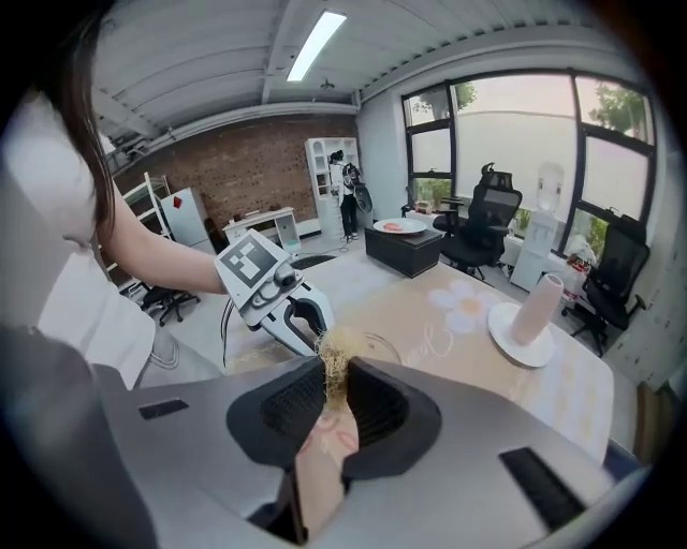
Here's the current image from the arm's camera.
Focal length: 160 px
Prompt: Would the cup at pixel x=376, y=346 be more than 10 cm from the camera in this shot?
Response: Yes.

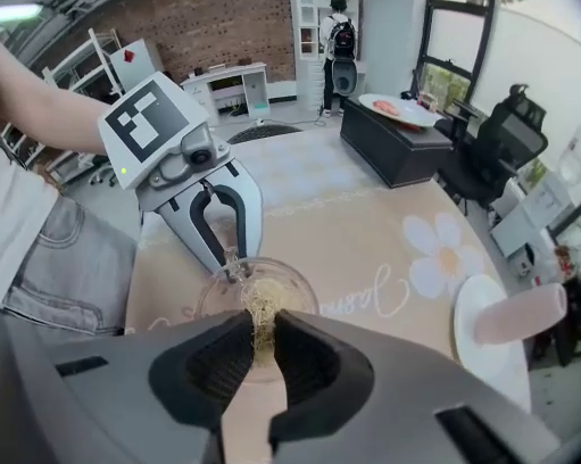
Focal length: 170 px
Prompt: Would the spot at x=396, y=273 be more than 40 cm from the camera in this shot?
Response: No.

